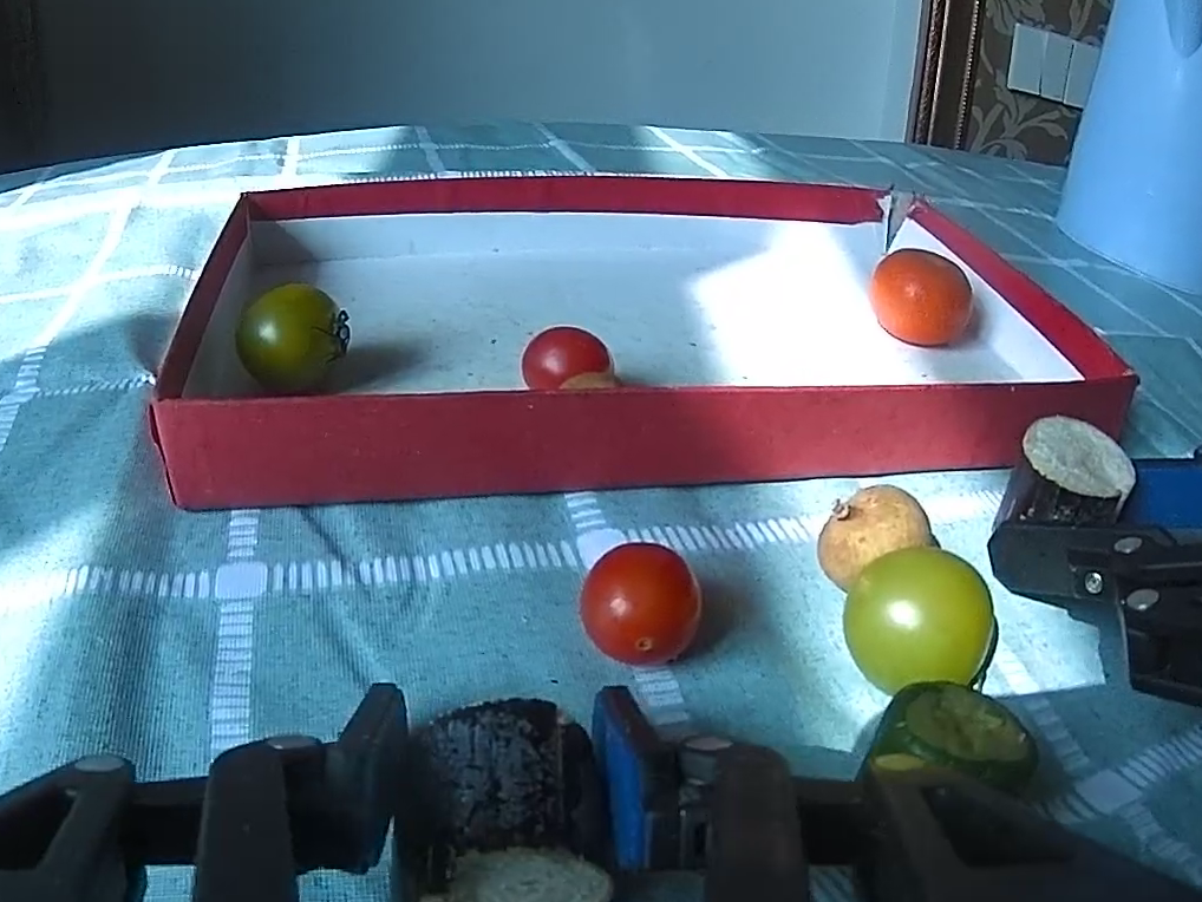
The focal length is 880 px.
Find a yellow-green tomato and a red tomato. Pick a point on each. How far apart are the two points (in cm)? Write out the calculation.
Yellow-green tomato: at (919, 622), depth ≈ 16.6 cm
Red tomato: at (640, 600), depth ≈ 18.0 cm
Offset across the image ≈ 5.8 cm
Depth offset = 18.0 - 16.6 = 1.4 cm
Straight-line distance = √(offset across the image² + depth offset²) = √(5.8² + 1.4²) = 6.0 cm
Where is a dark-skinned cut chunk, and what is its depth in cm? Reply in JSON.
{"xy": [497, 788], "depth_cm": 12.0}
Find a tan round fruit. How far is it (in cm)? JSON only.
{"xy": [871, 537], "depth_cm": 19.5}
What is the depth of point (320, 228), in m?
0.365
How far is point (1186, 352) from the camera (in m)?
0.350
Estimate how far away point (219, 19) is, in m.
1.027
